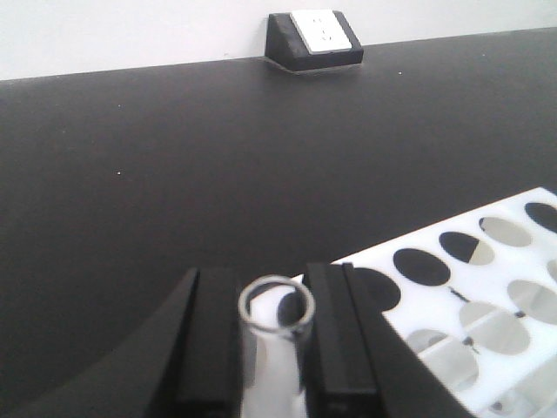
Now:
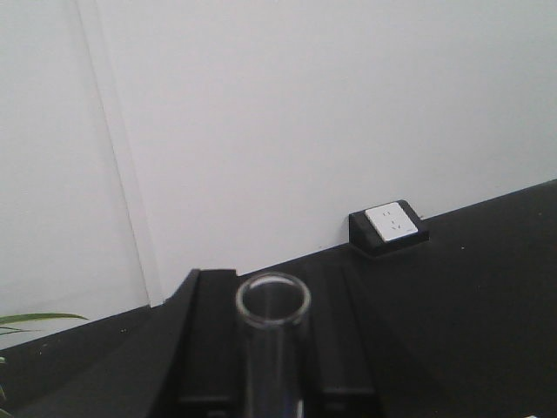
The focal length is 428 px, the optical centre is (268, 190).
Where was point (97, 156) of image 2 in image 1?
out of view
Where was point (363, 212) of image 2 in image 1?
[288, 13]
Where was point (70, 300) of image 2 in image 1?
out of view
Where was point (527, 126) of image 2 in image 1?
out of view
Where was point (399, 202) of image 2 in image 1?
[334, 12]
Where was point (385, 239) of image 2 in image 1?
[312, 50]
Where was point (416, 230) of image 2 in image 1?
[350, 46]
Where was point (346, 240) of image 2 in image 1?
[261, 51]
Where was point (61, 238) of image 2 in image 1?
out of view
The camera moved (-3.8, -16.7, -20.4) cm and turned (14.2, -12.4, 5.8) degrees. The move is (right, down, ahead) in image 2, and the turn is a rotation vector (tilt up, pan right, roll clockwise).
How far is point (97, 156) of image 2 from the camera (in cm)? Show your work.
Same point in image 1: out of view, so can't triangulate
Depth by eye ≈ 70.3 cm
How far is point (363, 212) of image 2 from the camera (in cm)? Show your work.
Same point in image 1: (288, 13)
Lens distortion: small
Corrected for the turn = (288, 13) rotated by (-14.2, 12.4, -5.8) degrees = (367, 119)
Shift in y = 119 - 212 = -93 px
Pixels from centre = 119 - 190 = -71 px
Depth = (focal length × move down - pixels from centre × move ahead) / shift = (428 × (-16.7) - (-71) × (-20.4)) / (-93) = (-7147.6 - 1448.4) / (-93) = -8596 / (-93) = 92.4 cm
